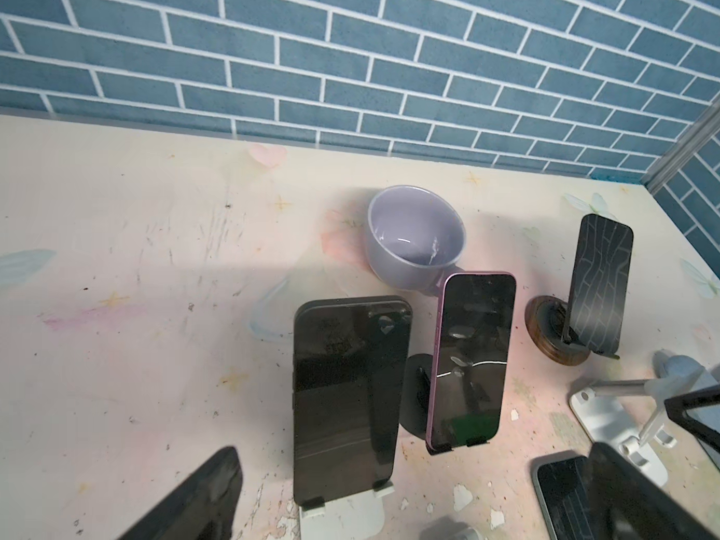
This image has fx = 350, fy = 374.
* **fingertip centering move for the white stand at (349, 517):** left 4.7 cm, down 21.4 cm
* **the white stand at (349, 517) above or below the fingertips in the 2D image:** below
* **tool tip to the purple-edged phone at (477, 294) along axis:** 18.2 cm
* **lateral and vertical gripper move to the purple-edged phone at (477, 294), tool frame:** right 5.8 cm, down 6.7 cm
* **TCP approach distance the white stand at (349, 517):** 10.4 cm
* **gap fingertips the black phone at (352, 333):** 11.9 cm
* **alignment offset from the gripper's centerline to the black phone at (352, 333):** left 3.2 cm, down 4.3 cm
